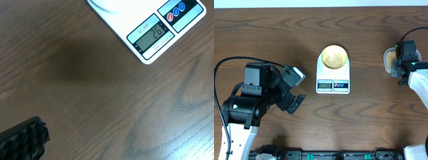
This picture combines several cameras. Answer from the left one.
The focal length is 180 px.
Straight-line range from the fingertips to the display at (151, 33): 0.241 m.
